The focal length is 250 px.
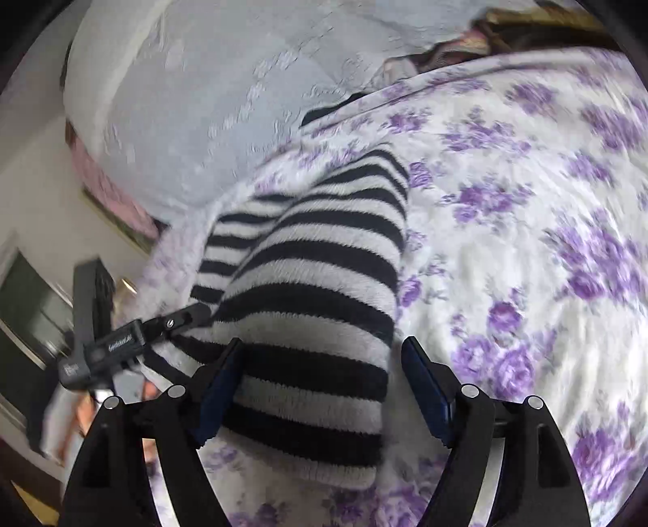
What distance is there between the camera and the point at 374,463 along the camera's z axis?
0.08m

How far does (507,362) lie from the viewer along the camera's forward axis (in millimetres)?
79

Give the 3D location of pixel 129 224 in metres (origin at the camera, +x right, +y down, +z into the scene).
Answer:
(-1.240, -0.324, 1.197)

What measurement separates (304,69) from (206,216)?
1.489 feet

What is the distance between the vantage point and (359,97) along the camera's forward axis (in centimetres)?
40.9

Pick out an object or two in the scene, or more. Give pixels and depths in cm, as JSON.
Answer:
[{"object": "purple-flowered bedsheet", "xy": [526, 243], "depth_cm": 9.8}, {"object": "black-and-white striped knit garment", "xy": [307, 291], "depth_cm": 11.3}]

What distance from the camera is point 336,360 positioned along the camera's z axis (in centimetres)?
9.6

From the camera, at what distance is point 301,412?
9.0 cm

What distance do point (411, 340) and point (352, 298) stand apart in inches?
1.27

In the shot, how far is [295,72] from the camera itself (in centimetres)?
39.4

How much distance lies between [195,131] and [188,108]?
0.258 feet

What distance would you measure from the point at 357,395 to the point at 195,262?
0.44 m

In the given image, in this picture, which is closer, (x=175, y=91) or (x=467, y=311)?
(x=467, y=311)

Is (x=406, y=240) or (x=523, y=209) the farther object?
(x=406, y=240)

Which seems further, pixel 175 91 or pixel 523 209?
pixel 175 91

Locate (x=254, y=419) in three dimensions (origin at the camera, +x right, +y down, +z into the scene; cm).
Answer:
(-3.2, 6.4, 9.5)

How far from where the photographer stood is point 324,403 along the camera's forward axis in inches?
3.50

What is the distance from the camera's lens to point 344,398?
3.50 inches
